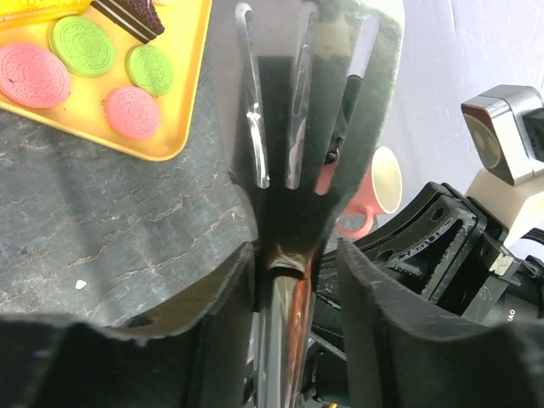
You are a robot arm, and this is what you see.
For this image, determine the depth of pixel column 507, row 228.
Roughly 16.0 centimeters

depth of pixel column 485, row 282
Roughly 15.4 centimeters

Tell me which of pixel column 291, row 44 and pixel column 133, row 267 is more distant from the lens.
Pixel column 133, row 267

